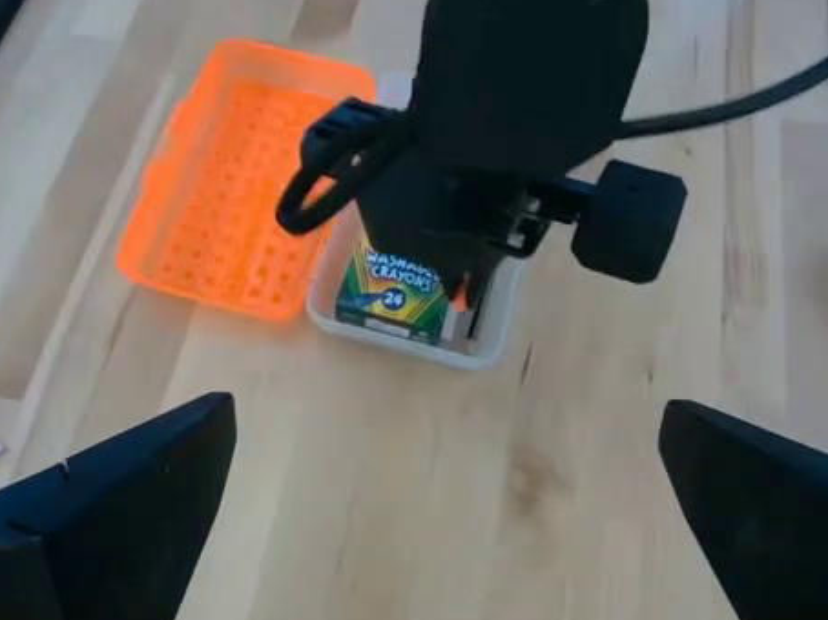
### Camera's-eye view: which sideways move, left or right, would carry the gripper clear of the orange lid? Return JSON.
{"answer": "right"}

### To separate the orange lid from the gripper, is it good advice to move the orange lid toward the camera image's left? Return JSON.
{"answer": "yes"}

